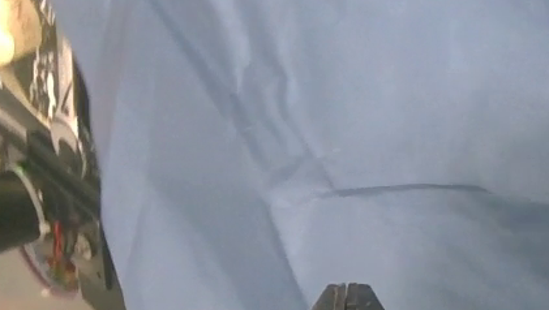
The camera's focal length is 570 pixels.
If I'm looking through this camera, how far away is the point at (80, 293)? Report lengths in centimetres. 50.1 cm
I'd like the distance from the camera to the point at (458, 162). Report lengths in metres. 0.180 m
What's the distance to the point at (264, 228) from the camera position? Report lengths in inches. 10.6 in
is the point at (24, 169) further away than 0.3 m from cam Yes
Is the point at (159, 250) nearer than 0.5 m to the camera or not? Yes
